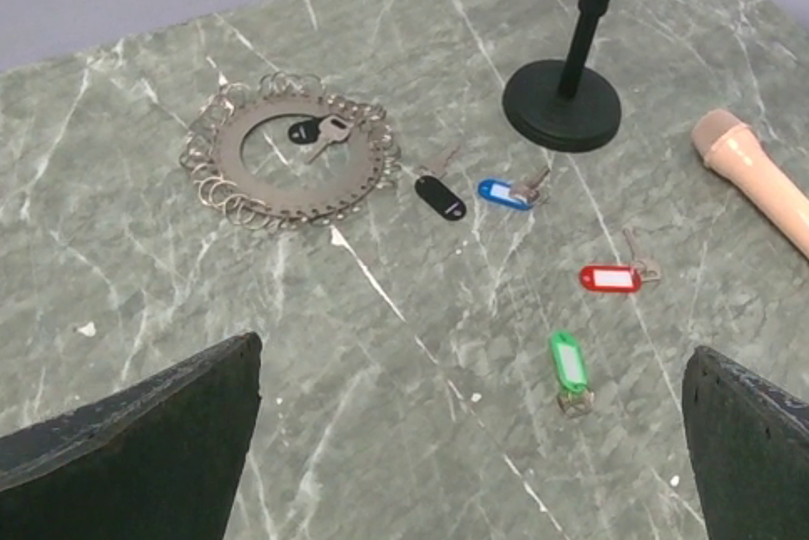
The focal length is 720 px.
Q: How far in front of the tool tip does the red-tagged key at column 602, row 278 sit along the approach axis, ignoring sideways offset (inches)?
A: 10.6in
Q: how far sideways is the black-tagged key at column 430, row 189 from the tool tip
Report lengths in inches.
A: 2.1in left
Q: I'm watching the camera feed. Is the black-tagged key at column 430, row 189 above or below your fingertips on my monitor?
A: Above
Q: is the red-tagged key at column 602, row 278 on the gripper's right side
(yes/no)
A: Yes
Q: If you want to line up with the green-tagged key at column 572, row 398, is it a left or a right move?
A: Right
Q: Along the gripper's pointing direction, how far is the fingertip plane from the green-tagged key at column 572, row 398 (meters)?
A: 0.167m
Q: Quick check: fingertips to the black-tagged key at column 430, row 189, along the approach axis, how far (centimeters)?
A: 33.8cm
